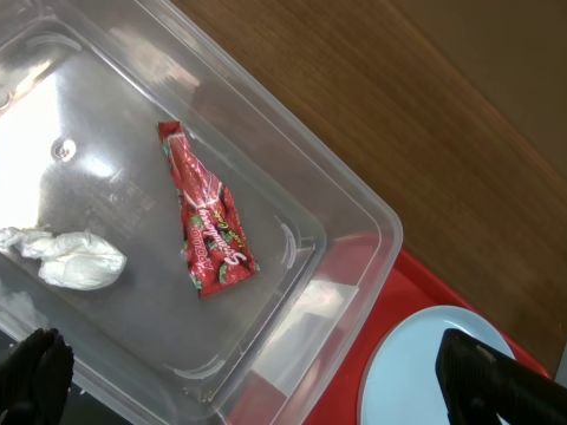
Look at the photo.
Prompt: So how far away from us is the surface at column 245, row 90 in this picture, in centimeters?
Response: I'd say 23.7 centimeters.

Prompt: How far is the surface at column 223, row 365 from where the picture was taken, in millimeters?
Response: The surface at column 223, row 365 sits about 292 millimeters away.

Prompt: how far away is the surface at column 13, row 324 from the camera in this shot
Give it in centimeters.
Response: 16.5 centimeters or so.

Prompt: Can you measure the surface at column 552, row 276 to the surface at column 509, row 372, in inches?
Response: My estimate is 18.4 inches.

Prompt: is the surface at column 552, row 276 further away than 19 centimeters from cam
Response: yes

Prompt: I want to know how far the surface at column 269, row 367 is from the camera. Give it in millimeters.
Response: 268 millimeters from the camera.

